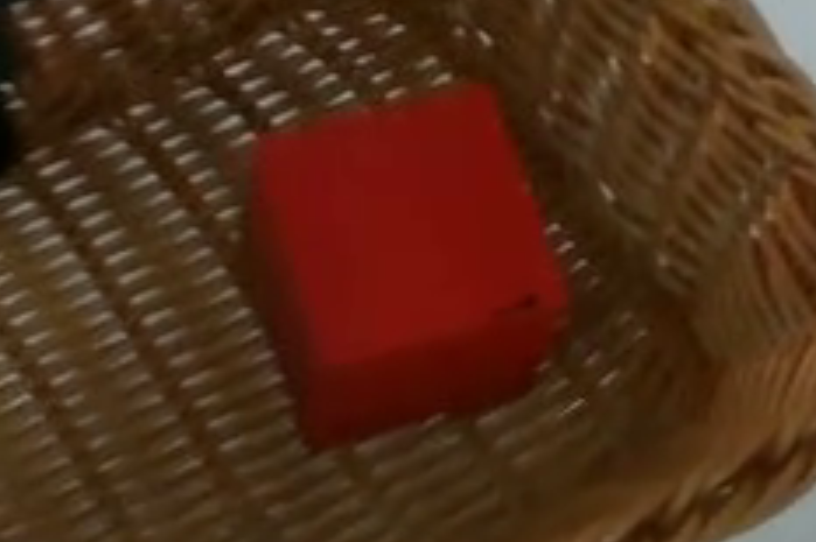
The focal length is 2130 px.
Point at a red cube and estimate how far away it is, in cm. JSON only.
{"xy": [404, 264], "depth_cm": 46.2}
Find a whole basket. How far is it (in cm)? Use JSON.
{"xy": [660, 515], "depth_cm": 40.3}
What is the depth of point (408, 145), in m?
0.47
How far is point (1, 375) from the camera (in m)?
0.52
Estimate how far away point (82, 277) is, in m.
0.53
